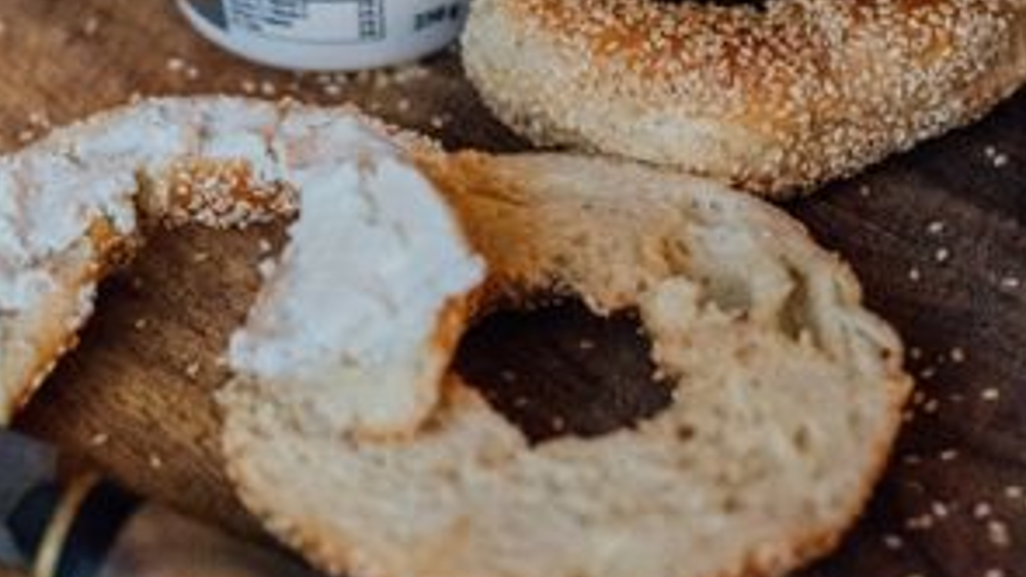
**Question:** please estimate depth for the sesame seed bagel at pixel <620, 488>
1: 684 mm 2: 345 mm
**Answer:** 1: 684 mm

**Question:** distance from the surface at <864, 484> to the sesame seed bagel at pixel <620, 488>?
1: 21 mm 2: 41 mm
**Answer:** 2: 41 mm

**Question:** Please tell me the depth of the surface at <631, 161> as seen from the camera.
1: 326 mm 2: 753 mm 3: 496 mm
**Answer:** 2: 753 mm

**Question:** Please report the distance between the lens and the surface at <252, 57>.
1: 1637 mm 2: 200 mm 3: 812 mm 4: 403 mm
**Answer:** 3: 812 mm

**Question:** What's the camera's distance to the surface at <572, 36>?
1: 764 mm 2: 1576 mm
**Answer:** 1: 764 mm

**Question:** Please give distance of the surface at <572, 36> from the surface at <631, 161>.
1: 11 mm 2: 7 mm 3: 27 mm 4: 17 mm
**Answer:** 3: 27 mm

**Question:** Camera-to-surface at <864, 484> range?
1: 191 mm 2: 686 mm 3: 362 mm 4: 101 mm
**Answer:** 2: 686 mm

